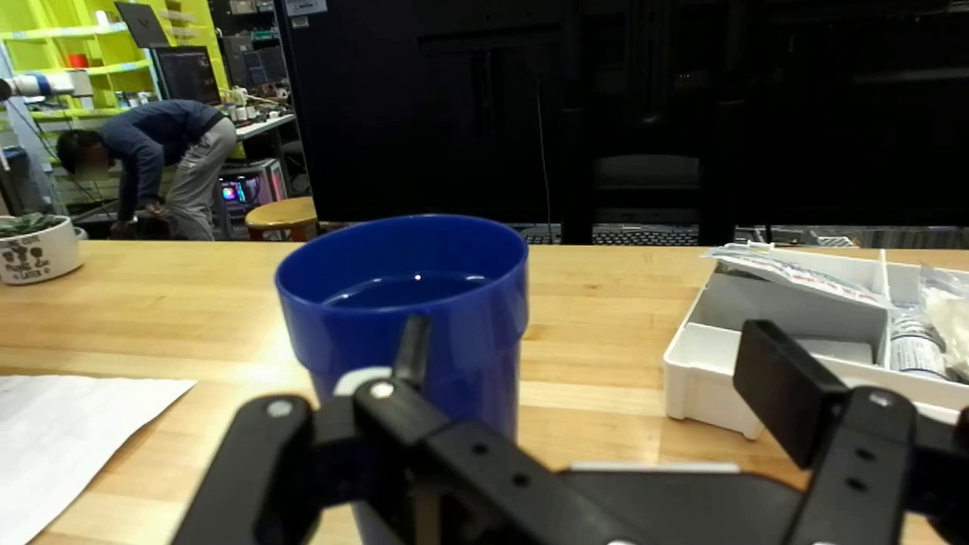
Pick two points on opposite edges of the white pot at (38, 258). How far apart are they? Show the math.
Actual size ≈ 5.6 cm
Opposite edges: (31, 233), (46, 280)
Apparent size = √((46 - 31)² + (280 - 233)²) = 49 px
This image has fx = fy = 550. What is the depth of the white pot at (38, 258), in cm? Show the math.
Depth = focal length · actual size / apparent size = 550 · 5.6 / 49 = 62.9 cm
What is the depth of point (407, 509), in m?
0.101
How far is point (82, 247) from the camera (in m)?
0.757
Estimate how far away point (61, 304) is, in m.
0.574
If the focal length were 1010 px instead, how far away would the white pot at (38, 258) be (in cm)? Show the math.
Depth = focal length · actual size / apparent size = 1010 · 5.6 / 49 = 115.4 cm
